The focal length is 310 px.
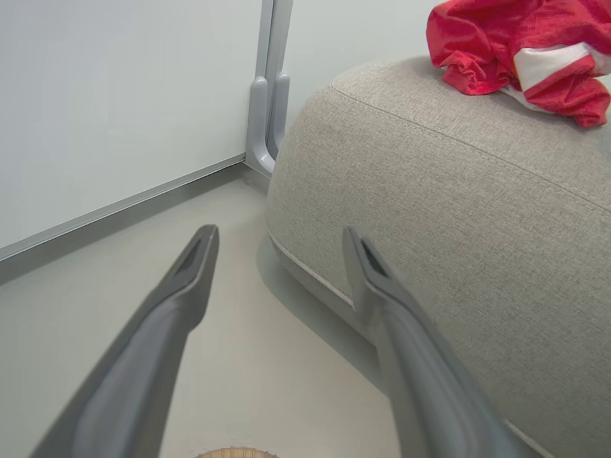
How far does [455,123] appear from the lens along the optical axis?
280 millimetres

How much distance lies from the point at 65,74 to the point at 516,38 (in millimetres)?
456

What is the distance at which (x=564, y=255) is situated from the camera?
0.790ft

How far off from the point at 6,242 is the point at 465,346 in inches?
21.24

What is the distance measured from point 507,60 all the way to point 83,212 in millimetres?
538

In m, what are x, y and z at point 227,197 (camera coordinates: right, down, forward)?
(-0.163, -0.066, 0.642)

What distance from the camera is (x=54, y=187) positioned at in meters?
0.37

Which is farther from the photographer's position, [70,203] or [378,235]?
[70,203]

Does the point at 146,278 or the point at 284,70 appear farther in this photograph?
the point at 284,70

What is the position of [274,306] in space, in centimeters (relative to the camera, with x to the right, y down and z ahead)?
(-4.7, 12.0, 48.0)

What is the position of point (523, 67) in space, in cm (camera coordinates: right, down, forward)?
(18.2, -13.6, 26.9)

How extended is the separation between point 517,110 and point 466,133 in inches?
2.37

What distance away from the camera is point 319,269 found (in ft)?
1.26

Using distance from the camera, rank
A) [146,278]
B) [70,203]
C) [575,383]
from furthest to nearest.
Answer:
[146,278], [70,203], [575,383]

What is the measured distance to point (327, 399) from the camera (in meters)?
0.40

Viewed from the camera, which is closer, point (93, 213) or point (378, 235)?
point (378, 235)

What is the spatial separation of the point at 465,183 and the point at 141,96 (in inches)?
16.03

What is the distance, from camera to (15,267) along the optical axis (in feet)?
1.35

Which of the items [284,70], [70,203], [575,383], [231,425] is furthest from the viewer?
[284,70]

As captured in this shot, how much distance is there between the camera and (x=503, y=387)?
0.30 m

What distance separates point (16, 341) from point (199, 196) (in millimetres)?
373

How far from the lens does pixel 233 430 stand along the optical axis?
0.35m

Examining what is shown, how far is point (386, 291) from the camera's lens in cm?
8.3
